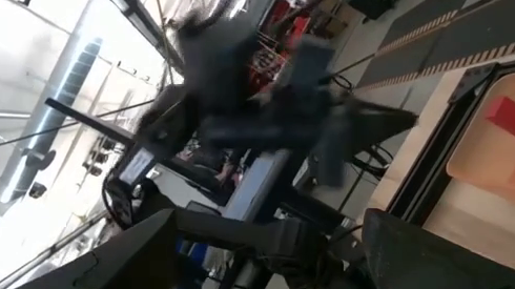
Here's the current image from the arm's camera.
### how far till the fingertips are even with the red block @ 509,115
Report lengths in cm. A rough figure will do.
about 24 cm

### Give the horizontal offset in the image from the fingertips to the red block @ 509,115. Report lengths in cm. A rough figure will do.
right: 26 cm

